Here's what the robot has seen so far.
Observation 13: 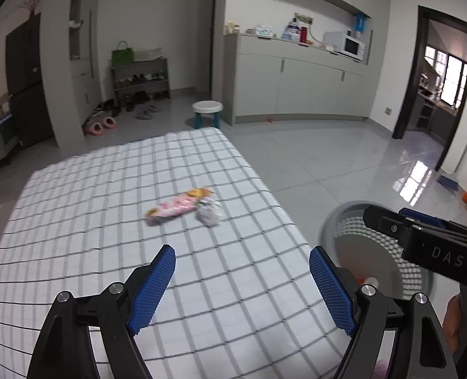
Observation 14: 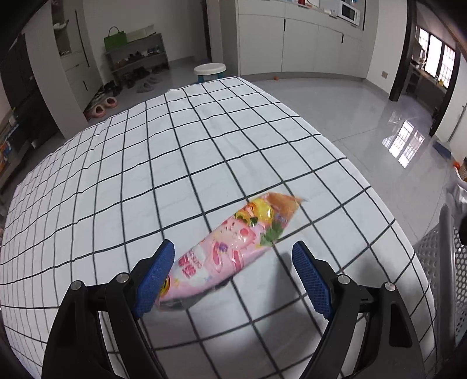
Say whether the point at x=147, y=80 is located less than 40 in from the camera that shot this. nope
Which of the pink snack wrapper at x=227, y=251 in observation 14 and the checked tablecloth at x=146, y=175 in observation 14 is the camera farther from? the checked tablecloth
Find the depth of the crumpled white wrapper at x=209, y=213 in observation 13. 12.8 in
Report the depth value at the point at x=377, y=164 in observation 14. 29.8 in
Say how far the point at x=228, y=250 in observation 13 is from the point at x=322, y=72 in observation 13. 81.1 in
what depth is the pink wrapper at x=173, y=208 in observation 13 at 13.0 in
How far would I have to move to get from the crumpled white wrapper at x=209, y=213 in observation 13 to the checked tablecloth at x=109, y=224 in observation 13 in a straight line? 7.4 in
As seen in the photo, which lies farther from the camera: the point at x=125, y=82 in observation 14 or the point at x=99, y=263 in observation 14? the point at x=125, y=82 in observation 14
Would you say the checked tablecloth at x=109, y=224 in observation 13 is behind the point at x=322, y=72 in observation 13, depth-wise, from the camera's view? nope
